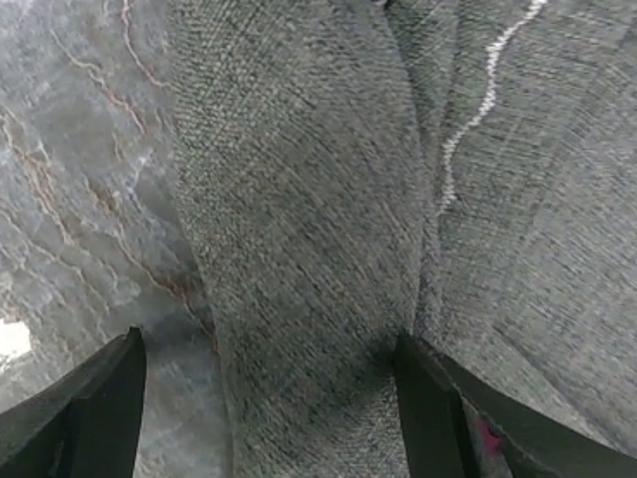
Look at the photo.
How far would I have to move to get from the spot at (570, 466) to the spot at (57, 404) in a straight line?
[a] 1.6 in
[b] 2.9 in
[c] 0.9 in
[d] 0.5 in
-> [b]
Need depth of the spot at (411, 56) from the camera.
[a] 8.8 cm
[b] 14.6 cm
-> [b]
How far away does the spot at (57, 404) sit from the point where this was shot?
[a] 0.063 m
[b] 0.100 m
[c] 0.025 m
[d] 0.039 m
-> [b]
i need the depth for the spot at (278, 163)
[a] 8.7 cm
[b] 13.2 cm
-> [b]
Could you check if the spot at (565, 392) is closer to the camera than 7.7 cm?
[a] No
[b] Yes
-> [a]
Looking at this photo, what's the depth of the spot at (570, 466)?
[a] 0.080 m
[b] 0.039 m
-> [a]
